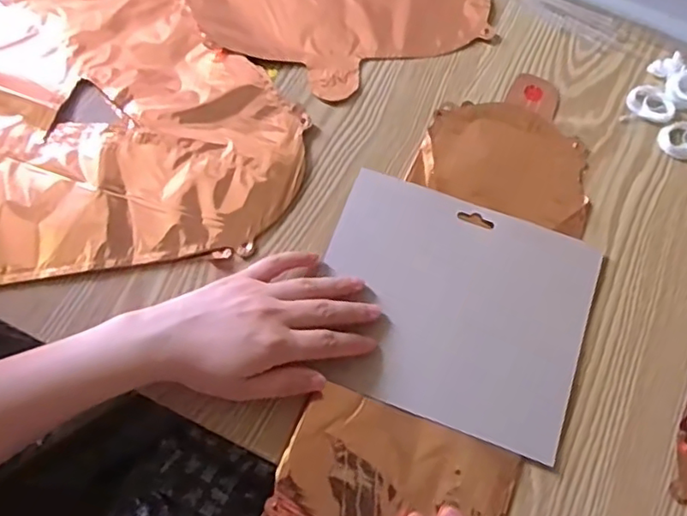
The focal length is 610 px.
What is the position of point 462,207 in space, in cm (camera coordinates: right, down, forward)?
(9.0, -3.9, 46.1)

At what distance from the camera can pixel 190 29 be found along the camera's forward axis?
517mm

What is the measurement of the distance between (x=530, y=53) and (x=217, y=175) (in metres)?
0.29

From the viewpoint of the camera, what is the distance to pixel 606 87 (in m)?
0.51

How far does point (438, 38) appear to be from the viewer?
52.3 centimetres

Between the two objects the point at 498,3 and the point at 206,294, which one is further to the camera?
the point at 498,3

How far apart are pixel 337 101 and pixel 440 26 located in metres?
0.12

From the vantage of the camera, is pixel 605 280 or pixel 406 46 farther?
pixel 406 46

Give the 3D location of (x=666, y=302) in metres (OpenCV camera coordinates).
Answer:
(0.238, 0.032, 0.445)

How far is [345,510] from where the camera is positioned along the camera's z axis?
388 millimetres

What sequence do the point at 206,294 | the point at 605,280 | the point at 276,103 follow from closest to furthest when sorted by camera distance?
the point at 206,294
the point at 605,280
the point at 276,103

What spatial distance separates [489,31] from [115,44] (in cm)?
32.1

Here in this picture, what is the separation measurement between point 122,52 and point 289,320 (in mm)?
286

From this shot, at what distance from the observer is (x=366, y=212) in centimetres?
46.2

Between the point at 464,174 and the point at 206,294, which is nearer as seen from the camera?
the point at 206,294

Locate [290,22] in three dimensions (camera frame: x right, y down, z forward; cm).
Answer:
(-4.5, -20.3, 52.2)

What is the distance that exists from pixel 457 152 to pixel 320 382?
213 millimetres

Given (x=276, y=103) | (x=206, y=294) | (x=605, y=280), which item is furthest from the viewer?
(x=276, y=103)

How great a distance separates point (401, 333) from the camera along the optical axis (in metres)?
0.43

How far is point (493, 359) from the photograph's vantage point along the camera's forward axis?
42.4 centimetres

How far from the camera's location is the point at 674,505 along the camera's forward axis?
395 millimetres

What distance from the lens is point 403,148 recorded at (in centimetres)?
48.3

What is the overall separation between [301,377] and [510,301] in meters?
0.16
